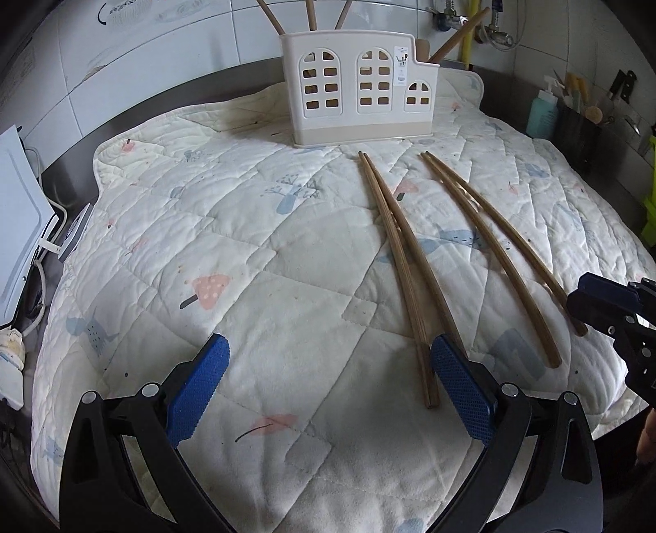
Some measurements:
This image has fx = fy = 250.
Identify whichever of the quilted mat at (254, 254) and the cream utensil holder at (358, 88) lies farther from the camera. cream utensil holder
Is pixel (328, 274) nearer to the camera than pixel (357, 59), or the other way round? pixel (328, 274)
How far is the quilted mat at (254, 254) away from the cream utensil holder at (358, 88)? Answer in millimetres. 219
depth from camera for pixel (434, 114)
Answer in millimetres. 371
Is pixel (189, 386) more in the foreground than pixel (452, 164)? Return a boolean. True
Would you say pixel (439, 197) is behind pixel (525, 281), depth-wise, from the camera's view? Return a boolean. True
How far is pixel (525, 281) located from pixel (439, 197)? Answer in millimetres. 100
